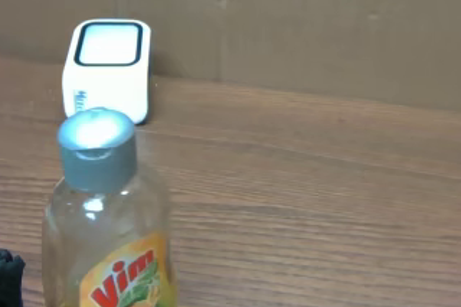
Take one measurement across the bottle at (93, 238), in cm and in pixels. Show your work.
Actual size ≈ 5.4 cm
Opposite edges: (44, 240), (168, 235)
Size in the image = sqrt((168 - 44)^2 + (240 - 235)^2) = 124 px
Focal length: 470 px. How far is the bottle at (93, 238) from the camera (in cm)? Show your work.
Depth = focal length * actual size / size in the image = 470 * 5.4 / 124 = 20.5 cm
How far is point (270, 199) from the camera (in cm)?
42.1
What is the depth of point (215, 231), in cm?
37.8
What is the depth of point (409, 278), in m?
0.344
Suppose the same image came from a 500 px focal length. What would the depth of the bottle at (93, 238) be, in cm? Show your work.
Depth = focal length * actual size / size in the image = 500 * 5.4 / 124 = 21.8 cm
